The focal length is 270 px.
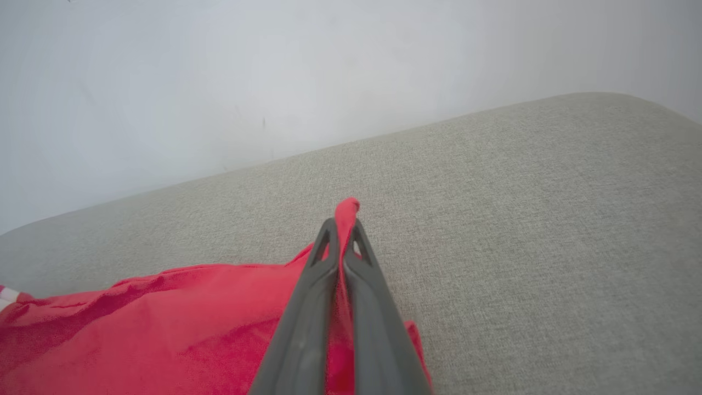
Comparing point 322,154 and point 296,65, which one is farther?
point 296,65

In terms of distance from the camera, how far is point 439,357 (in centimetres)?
13.1

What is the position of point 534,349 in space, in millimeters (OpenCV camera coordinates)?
(85, 61, 124)

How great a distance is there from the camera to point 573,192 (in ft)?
0.602

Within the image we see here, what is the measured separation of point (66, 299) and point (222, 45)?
0.366 meters

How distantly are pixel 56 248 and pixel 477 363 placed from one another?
17.38 inches

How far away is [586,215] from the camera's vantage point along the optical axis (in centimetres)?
16.8

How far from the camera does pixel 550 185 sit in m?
0.192

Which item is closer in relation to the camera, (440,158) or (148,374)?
(148,374)

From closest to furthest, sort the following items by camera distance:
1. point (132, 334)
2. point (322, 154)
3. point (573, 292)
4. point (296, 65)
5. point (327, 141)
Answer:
1. point (573, 292)
2. point (132, 334)
3. point (322, 154)
4. point (296, 65)
5. point (327, 141)

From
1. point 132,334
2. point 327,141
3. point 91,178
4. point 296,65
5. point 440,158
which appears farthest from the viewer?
point 91,178

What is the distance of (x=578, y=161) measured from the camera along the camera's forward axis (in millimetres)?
206

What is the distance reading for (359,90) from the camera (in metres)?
0.425

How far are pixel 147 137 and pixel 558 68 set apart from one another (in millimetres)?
691

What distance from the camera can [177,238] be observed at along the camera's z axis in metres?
0.252

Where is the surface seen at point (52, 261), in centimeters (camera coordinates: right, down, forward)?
(-32.8, 4.8, 27.8)

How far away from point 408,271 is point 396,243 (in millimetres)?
24

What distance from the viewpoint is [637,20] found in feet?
1.137

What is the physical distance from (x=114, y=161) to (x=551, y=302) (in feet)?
2.290

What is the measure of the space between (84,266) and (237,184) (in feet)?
0.549

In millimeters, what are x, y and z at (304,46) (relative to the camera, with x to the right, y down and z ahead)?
(-69, -247, 385)

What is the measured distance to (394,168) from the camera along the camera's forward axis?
0.834 ft

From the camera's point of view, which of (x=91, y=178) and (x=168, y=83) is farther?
(x=91, y=178)
